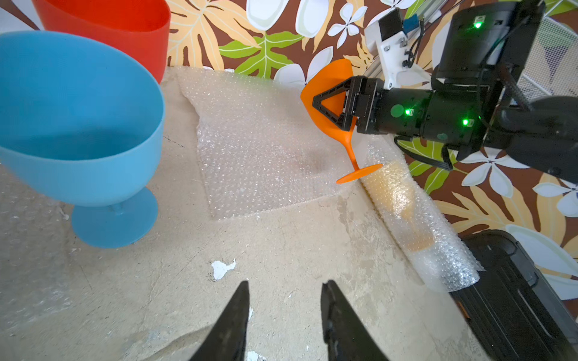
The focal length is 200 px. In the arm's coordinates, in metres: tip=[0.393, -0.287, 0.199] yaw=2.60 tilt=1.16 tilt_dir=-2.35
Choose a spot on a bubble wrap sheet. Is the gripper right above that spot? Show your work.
Bubble wrap sheet: at (444, 262)
Going straight down, the gripper lands at: (209, 317)
Error right in the picture: about 0.380 m
Error up in the picture: about 0.085 m
Picture right, in the arm's axes = (cos(yaw), sin(yaw)) = (cos(2.60), sin(2.60)) = (-0.857, 0.516)
Picture up, in the arm's axes = (-sin(yaw), cos(yaw)) = (-0.516, -0.857)
Move = error right * picture right + error up * picture up = 0.380 * (-0.857, 0.516) + 0.085 * (-0.516, -0.857) = (-0.370, 0.123) m
Goal = tip + move = (0.393, -0.287) + (-0.370, 0.123) = (0.023, -0.164) m
Distance to move = sqrt((-0.370)^2 + 0.123^2) = 0.390 m
Lined up (within 0.02 m)? 0.390 >= 0.02, so no
